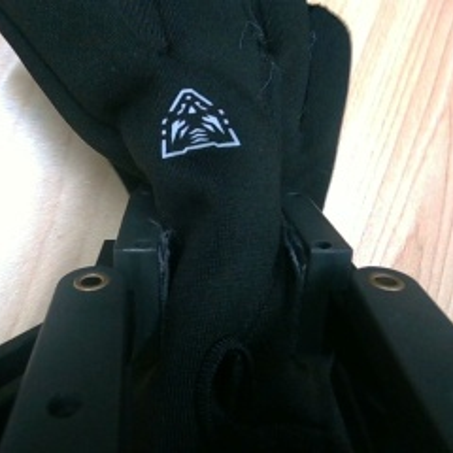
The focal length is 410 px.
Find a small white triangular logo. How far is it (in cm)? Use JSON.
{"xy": [195, 125], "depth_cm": 8.8}
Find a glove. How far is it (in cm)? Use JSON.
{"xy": [195, 87], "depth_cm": 9.0}
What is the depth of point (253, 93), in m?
0.09
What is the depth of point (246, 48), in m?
0.10
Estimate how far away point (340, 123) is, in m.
0.13
